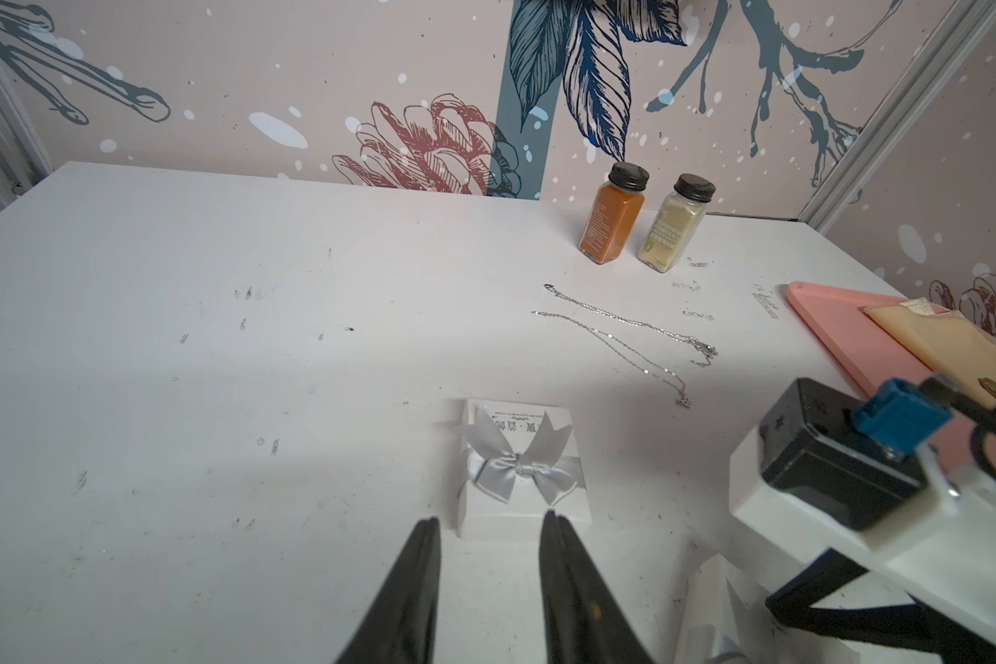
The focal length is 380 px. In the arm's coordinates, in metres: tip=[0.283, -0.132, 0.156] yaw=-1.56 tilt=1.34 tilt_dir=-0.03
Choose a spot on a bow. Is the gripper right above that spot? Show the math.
Bow: pixel (543, 465)
Going straight down, the gripper lands at: (434, 663)
Offset right in the picture: about 0.052 m
Offset up in the picture: about 0.079 m
Picture right, in the arm's axes = (cos(yaw), sin(yaw)) = (cos(-1.56), sin(-1.56)) = (0.011, -1.000)
Picture up, in the arm's axes = (-sin(yaw), cos(yaw)) = (1.000, 0.011)
Move = offset right * picture right + offset up * picture up = 0.052 * (0.011, -1.000) + 0.079 * (1.000, 0.011) = (0.080, -0.051) m
New position = tip + move = (0.283, -0.132) + (0.080, -0.051) = (0.363, -0.183) m
Length of the move = sqrt(0.080^2 + (-0.051)^2) = 0.095 m
Lined up (within 0.02 m)? 0.095 >= 0.02, so no
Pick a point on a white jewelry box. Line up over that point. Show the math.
White jewelry box: pixel (490, 519)
Going straight down, the gripper lands at: (434, 663)
Offset right in the picture: about 0.022 m
Offset up in the picture: about 0.054 m
Picture right, in the arm's axes = (cos(yaw), sin(yaw)) = (cos(-1.56), sin(-1.56)) = (0.011, -1.000)
Picture up, in the arm's axes = (-sin(yaw), cos(yaw)) = (1.000, 0.011)
Move = offset right * picture right + offset up * picture up = 0.022 * (0.011, -1.000) + 0.054 * (1.000, 0.011) = (0.054, -0.021) m
New position = tip + move = (0.283, -0.132) + (0.054, -0.021) = (0.337, -0.153) m
Length of the move = sqrt(0.054^2 + (-0.021)^2) = 0.058 m
Lined up before moving (within 0.02 m)? 0.058 >= 0.02, so no
